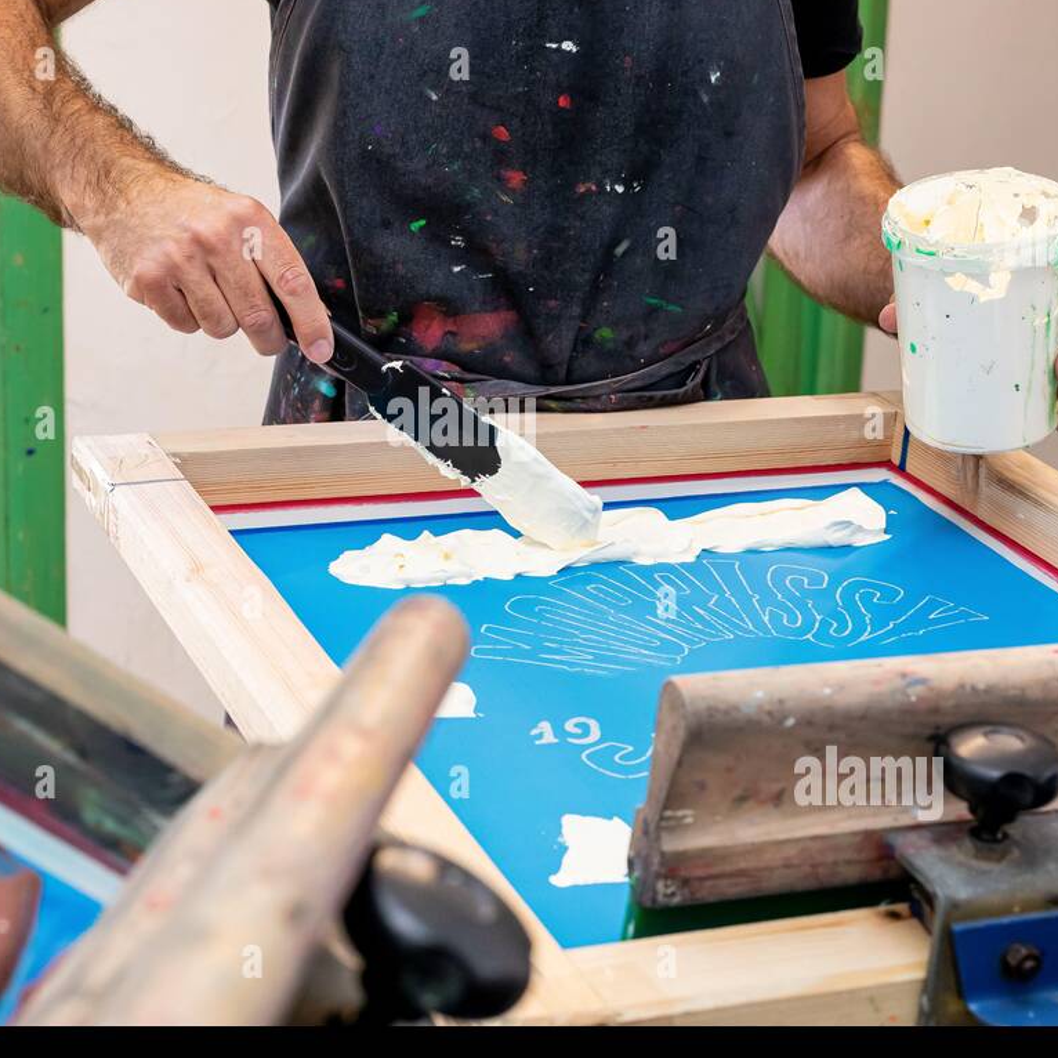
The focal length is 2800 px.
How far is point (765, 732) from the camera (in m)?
1.214
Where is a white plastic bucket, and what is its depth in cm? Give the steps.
Pixel: (981, 332)
Edge pixels: (952, 174), (981, 450)
Span in the image = √((981 − 952)² + (450 − 174)²) = 278 px
Actual span ≈ 16.4 cm
Distance from the camera = focal length × actual span ÷ span in the image = 2800 × 16.4 ÷ 278 = 165.2 cm
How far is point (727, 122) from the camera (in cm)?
186.3
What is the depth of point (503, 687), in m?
1.435
